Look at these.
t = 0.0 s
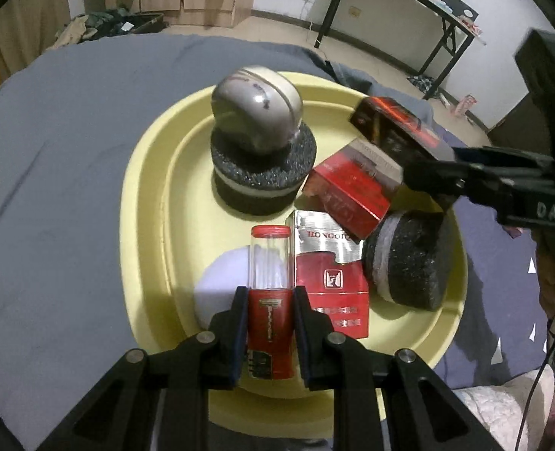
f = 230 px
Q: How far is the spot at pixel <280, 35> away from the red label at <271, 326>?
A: 1.748 m.
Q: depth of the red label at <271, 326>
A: 0.102 m.
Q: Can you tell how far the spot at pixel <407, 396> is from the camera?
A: 0.046 m.
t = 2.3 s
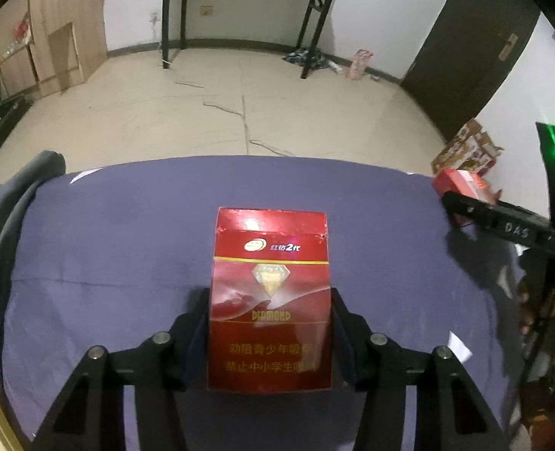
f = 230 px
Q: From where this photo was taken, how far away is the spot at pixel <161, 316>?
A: 0.111 m.
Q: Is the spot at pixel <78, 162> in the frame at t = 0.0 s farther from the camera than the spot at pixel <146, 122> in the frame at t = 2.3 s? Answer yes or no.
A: No.
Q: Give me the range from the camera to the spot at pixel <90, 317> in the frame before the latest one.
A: 0.118 m.
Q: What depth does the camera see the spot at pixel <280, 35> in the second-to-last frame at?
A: 1.202 m.
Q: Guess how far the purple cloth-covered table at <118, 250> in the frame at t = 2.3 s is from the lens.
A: 0.120 m.
